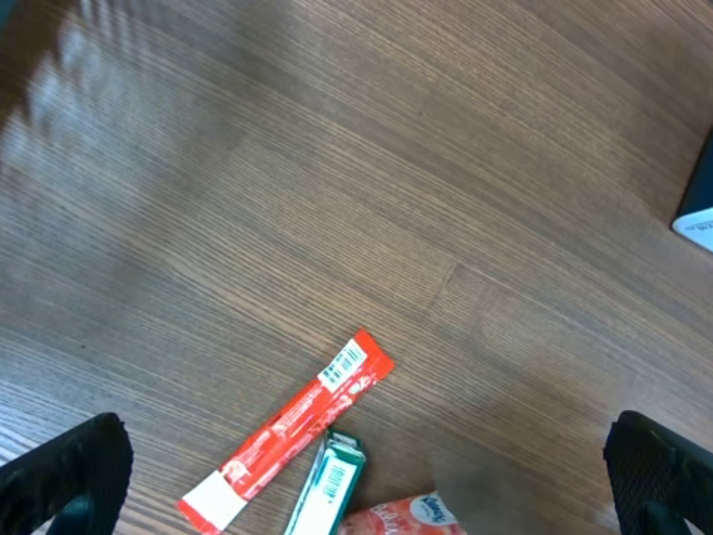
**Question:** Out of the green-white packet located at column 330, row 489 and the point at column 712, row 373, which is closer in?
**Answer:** The green-white packet located at column 330, row 489 is nearer.

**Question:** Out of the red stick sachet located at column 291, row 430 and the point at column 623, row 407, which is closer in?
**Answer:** The red stick sachet located at column 291, row 430 is nearer.

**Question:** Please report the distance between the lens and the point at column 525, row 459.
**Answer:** 34.2 centimetres.

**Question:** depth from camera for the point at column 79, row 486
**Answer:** 8.1 centimetres.

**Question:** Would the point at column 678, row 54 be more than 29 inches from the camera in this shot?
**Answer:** no

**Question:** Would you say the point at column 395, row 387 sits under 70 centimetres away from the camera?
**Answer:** yes

